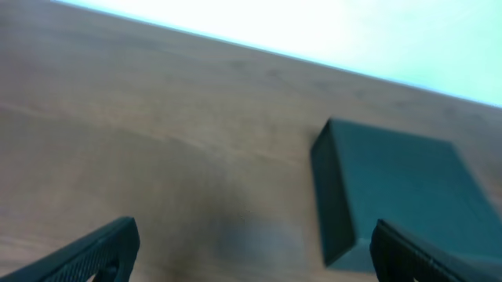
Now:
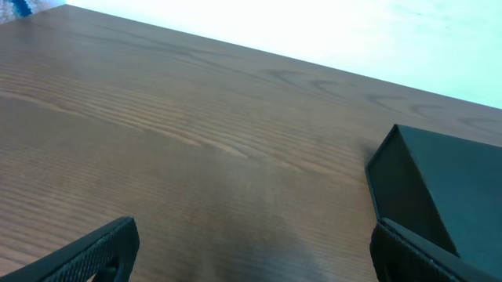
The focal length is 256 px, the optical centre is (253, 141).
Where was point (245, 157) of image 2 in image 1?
[209, 148]
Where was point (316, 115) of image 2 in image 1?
[271, 105]
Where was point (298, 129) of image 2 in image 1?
[255, 120]
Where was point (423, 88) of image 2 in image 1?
[368, 74]
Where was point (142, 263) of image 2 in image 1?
hidden
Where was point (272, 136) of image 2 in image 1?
[232, 128]
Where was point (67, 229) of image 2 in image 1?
[60, 220]
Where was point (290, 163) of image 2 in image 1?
[247, 151]
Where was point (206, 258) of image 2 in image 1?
[178, 233]
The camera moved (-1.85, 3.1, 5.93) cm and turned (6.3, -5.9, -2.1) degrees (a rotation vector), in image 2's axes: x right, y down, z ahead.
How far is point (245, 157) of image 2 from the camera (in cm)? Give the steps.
Same point in image 1: (209, 148)
Lens distortion: small
Without the rotation = (209, 148) rotated by (-6.3, 5.9, 2.1) degrees = (235, 175)
Disparity in y = 175 - 157 = 18 px
Pixels from centre = 175 - 141 = 34 px
Depth = (focal length * move down - pixels from centre * move ahead) / disparity = (256 * 3.1 - 34 * 5.93) / 18 = (793.6 - 201.62) / 18 = 591.98 / 18 = 32.9 cm
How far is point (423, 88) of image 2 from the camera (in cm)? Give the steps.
Same point in image 1: (368, 74)
Lens distortion: small
Without the rotation = (368, 74) rotated by (-6.3, 5.9, 2.1) degrees = (400, 105)
Disparity in x = 400 - 423 = -23 px
Pixels from centre = 400 - 253 = 147 px
Depth = (focal length * move right - pixels from centre * move ahead) / disparity = (256 * (-1.85) - 147 * 5.93) / (-23) = (-473.6 - 871.71) / (-23) = -1345.31 / (-23) = 58.5 cm
